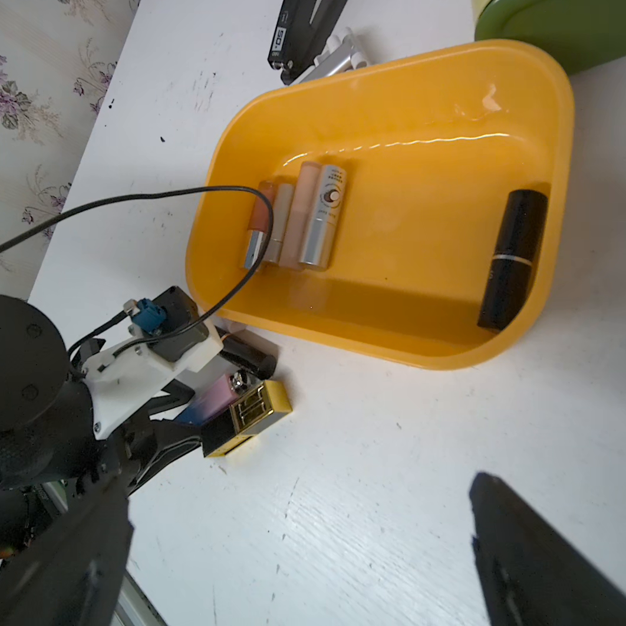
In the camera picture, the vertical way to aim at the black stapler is up.
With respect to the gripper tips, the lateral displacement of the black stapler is 1.0cm right.
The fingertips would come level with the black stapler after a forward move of 35.8cm.
